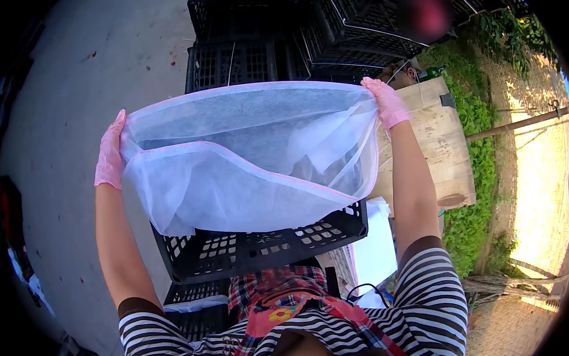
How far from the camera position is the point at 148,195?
0.301 metres

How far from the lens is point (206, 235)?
60.2cm

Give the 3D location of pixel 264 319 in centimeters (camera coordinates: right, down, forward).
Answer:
(-3.2, 22.3, 25.1)

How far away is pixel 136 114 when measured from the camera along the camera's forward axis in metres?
0.303

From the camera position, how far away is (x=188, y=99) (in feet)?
1.075

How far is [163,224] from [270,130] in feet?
1.018

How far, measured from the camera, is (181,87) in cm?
106.6

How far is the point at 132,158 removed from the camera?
0.288 metres

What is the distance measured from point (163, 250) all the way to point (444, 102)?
4.619 ft

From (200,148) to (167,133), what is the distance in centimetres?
7.8

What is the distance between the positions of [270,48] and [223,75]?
287mm

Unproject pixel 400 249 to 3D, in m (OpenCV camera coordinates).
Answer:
(0.175, 0.107, 0.245)

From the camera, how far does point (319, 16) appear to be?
1.940ft

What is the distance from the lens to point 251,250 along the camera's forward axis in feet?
1.489

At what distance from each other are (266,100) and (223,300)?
0.736m

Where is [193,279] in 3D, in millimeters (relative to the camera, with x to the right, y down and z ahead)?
(-194, 215, 344)

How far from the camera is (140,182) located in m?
0.298

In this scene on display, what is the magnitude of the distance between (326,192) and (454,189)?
999mm
